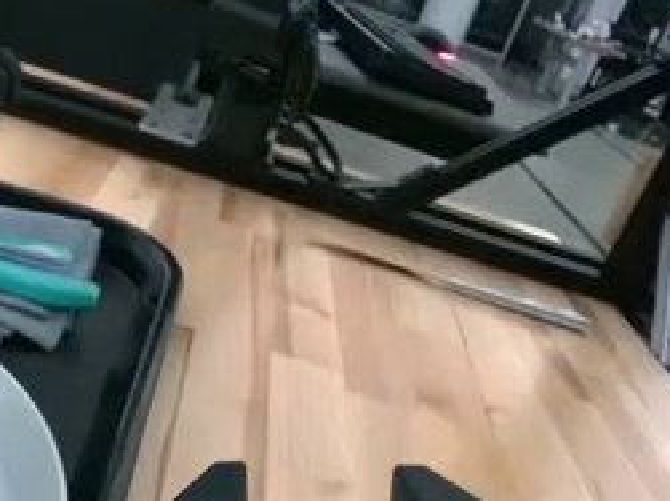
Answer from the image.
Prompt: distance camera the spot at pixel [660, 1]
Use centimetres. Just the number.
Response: 432.5

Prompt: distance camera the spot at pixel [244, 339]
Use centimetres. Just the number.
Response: 49.8

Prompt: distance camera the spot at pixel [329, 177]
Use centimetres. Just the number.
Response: 79.6

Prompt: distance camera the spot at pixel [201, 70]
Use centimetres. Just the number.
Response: 75.0

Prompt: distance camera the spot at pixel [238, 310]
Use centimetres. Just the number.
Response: 53.4

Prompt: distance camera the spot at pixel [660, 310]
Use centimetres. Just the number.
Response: 76.2

